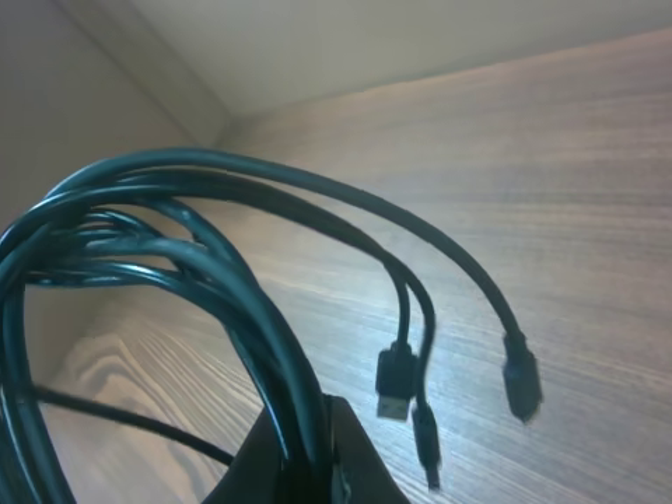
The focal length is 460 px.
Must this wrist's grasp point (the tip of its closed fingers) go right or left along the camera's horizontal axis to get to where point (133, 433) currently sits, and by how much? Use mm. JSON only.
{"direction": "left", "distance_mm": 270}

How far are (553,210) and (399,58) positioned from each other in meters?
0.376

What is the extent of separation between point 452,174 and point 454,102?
0.446 ft

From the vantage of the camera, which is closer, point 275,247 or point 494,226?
point 494,226

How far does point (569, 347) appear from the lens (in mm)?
358

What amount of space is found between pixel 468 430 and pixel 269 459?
13.37 inches

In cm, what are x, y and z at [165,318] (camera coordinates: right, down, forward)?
(-27.7, 10.8, 72.3)

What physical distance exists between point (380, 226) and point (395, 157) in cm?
11.8

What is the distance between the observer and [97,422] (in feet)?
2.178

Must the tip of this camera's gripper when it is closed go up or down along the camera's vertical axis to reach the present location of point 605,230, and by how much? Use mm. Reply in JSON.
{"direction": "up", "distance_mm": 53}

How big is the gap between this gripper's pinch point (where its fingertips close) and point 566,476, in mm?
294

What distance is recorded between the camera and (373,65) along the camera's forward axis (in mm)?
725

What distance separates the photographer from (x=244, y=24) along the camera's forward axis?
0.762 meters

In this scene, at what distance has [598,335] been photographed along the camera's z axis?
0.351 metres

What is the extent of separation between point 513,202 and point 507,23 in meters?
0.259

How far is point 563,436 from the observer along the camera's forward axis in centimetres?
32.6

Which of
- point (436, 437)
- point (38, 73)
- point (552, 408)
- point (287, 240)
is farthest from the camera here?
point (38, 73)

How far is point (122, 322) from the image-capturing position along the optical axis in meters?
0.800

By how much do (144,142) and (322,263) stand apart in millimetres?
562

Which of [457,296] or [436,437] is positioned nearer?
[436,437]

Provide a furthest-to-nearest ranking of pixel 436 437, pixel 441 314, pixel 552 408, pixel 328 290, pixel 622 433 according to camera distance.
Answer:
pixel 328 290
pixel 441 314
pixel 436 437
pixel 552 408
pixel 622 433

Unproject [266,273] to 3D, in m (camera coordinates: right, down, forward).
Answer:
(-0.098, 0.030, 0.637)

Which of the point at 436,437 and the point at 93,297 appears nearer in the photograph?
the point at 436,437

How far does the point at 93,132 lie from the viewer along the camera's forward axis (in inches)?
33.57

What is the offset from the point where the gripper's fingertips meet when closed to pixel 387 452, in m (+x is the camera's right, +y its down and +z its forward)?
(0.049, 0.137, 0.296)

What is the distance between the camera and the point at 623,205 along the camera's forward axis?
40.1 centimetres

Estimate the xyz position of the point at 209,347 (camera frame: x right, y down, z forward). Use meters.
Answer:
(-0.174, 0.132, 0.615)
